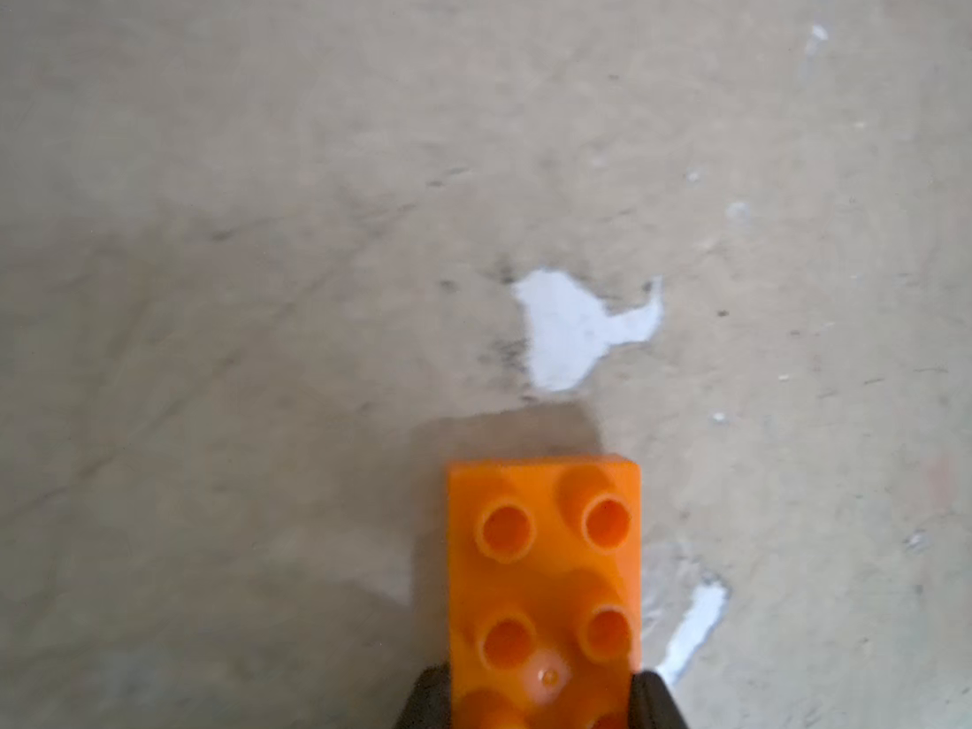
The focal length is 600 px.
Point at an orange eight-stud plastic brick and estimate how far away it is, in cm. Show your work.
Location: (543, 521)
Opposite edges: (452, 682), (630, 681)
Apparent size = √((630 − 452)² + (682 − 681)²) = 178 px
Actual size ≈ 2.7 cm
Distance = focal length × actual size / apparent size = 600 × 2.7 / 178 = 9.1 cm
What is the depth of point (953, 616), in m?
0.149
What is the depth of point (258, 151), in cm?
8.8
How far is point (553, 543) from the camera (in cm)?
9.3
